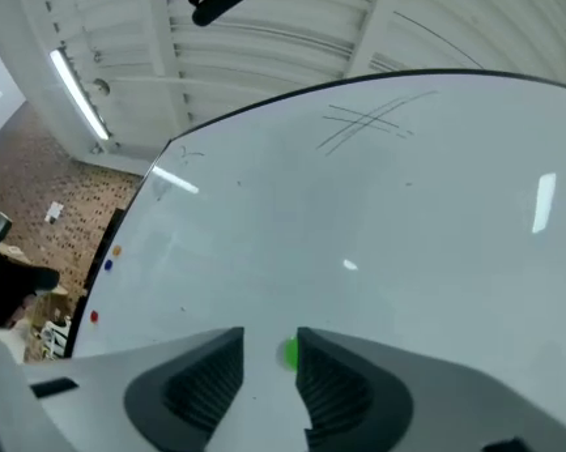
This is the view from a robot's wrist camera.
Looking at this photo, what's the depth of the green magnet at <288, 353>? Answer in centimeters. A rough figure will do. Roughly 16 centimeters
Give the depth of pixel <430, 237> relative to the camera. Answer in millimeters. Roughly 164 millimeters
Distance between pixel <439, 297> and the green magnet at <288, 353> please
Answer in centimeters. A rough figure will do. Roughly 14 centimeters
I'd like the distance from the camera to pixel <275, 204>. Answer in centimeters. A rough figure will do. Roughly 26 centimeters
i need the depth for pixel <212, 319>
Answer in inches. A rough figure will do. Roughly 8 inches
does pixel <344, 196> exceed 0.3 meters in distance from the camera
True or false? False
